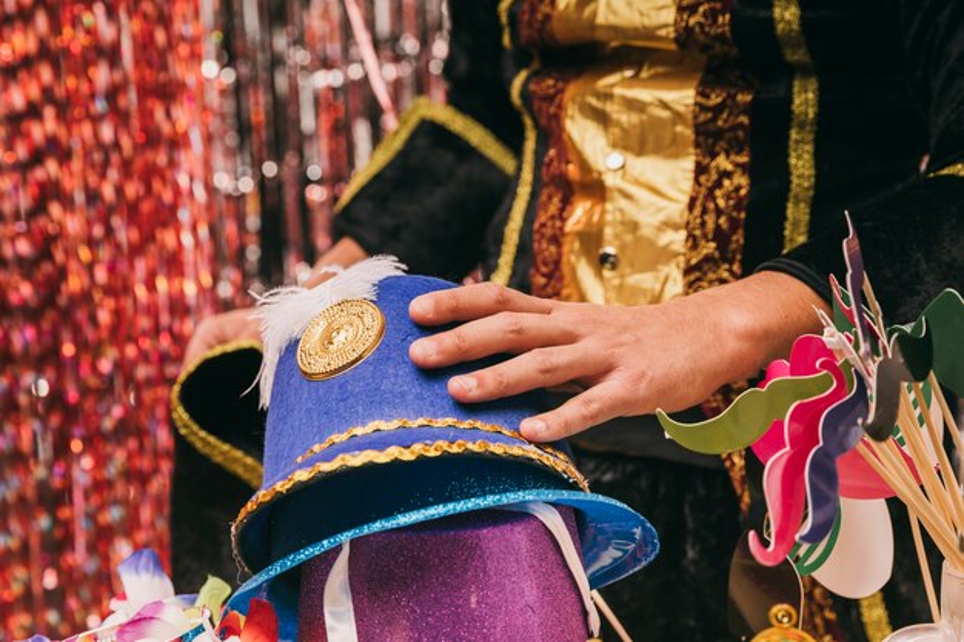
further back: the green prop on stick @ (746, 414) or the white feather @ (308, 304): the white feather
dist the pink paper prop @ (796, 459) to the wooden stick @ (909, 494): 85 mm
